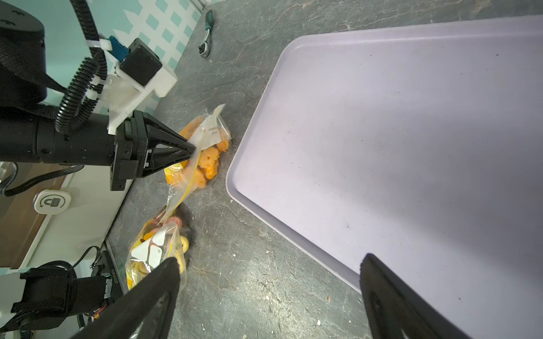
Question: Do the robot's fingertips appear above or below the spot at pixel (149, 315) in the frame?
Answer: above

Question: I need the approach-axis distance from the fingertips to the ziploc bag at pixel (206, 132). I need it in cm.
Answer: 23.5

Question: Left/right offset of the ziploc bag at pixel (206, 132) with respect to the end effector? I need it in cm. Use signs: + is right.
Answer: -10.1

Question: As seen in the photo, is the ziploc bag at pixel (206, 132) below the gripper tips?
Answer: no

